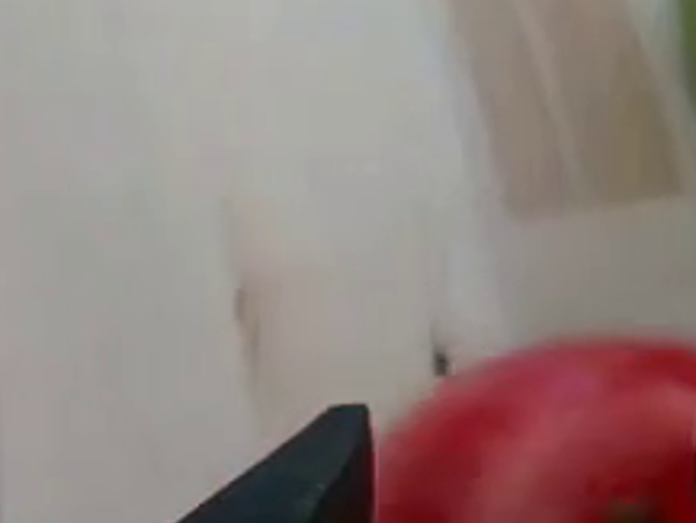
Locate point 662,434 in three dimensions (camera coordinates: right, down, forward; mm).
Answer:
(37, 20, 118)

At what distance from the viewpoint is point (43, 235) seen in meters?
0.183

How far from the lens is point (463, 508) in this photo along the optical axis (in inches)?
4.59

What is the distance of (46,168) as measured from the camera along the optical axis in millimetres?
188

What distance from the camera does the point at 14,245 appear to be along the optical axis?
0.598 ft

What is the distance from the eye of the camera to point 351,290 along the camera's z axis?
0.186m

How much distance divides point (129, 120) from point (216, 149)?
16mm

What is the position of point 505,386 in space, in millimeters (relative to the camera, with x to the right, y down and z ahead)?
(20, 16, 129)

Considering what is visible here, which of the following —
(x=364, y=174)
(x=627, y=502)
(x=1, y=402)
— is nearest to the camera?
(x=627, y=502)

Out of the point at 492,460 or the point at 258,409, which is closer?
the point at 492,460

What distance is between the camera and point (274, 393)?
178 millimetres

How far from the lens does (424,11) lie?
0.208 metres

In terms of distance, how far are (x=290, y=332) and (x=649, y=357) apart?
72mm

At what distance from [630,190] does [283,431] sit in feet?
0.268

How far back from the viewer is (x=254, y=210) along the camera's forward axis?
0.621ft

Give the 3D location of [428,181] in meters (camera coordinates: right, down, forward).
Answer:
(0.015, -0.015, 0.195)

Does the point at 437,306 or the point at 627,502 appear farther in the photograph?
the point at 437,306

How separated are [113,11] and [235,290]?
0.196ft

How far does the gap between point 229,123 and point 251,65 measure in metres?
0.013

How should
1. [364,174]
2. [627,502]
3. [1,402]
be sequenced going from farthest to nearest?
[364,174], [1,402], [627,502]

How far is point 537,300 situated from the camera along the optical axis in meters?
0.190

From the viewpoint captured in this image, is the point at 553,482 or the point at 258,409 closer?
the point at 553,482
